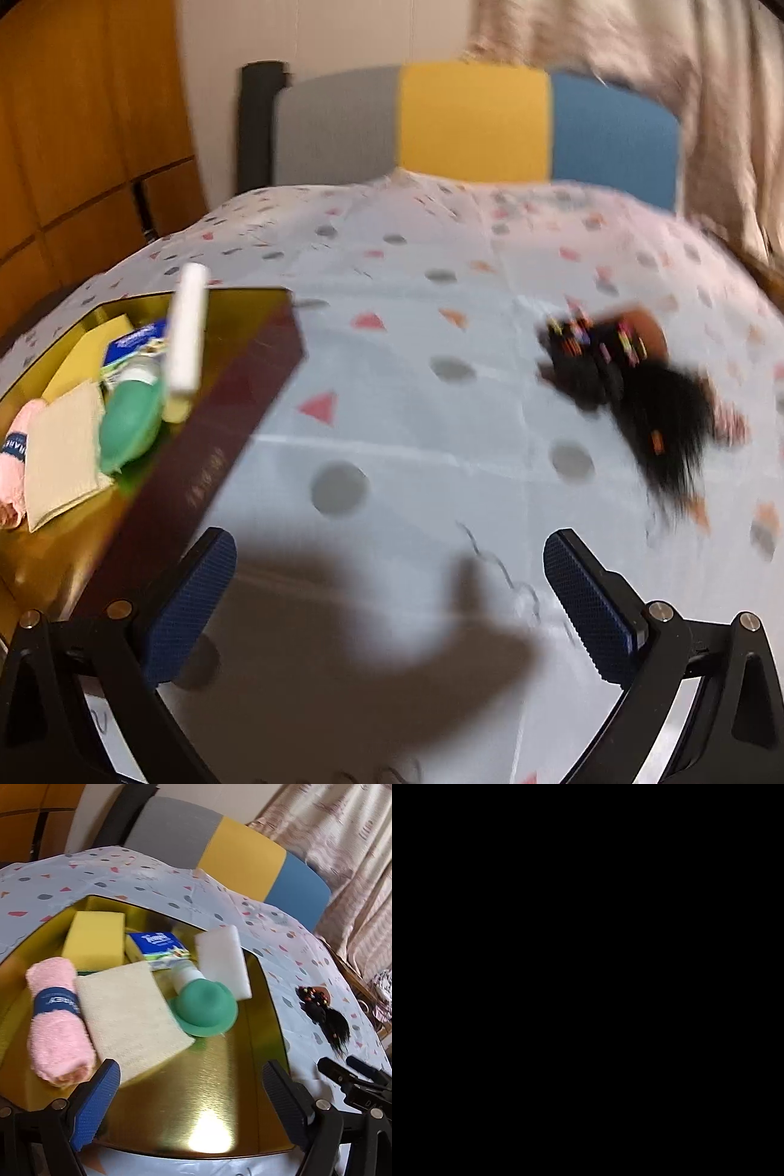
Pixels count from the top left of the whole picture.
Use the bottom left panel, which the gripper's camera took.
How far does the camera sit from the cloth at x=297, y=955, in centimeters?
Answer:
66.4
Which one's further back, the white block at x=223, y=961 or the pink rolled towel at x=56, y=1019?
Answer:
white block
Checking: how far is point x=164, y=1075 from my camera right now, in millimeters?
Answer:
173
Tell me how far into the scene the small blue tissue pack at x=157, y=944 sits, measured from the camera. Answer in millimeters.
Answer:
258
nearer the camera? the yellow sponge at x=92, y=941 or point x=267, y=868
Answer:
yellow sponge at x=92, y=941
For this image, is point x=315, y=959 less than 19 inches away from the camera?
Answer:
Nope.
